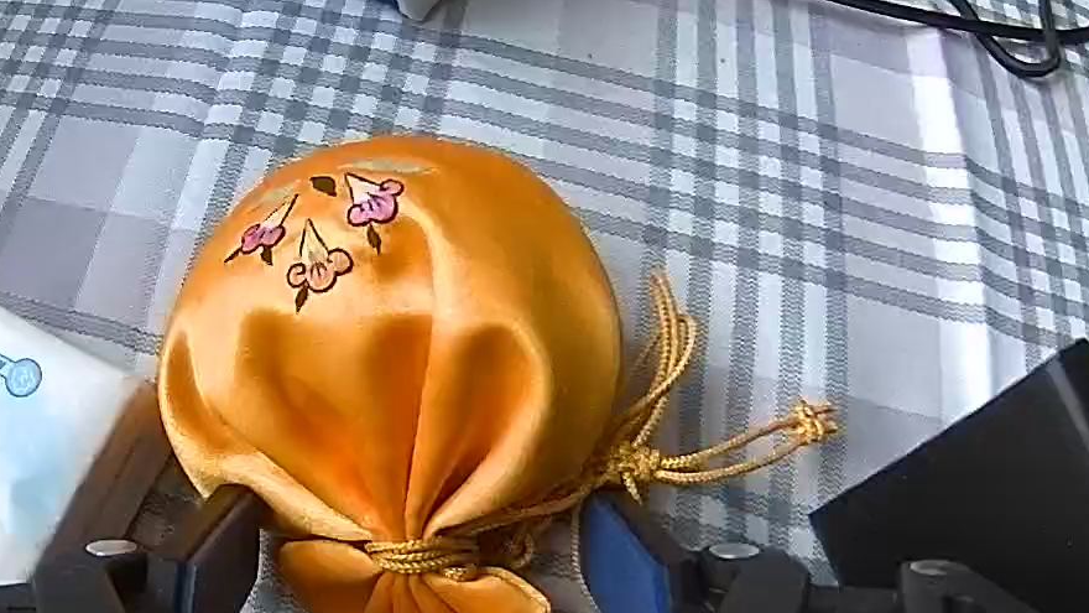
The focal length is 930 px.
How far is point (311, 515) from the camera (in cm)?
12.9
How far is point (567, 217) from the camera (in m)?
0.14
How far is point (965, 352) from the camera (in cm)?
18.4
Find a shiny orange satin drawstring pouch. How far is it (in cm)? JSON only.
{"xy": [387, 352], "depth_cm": 12.4}
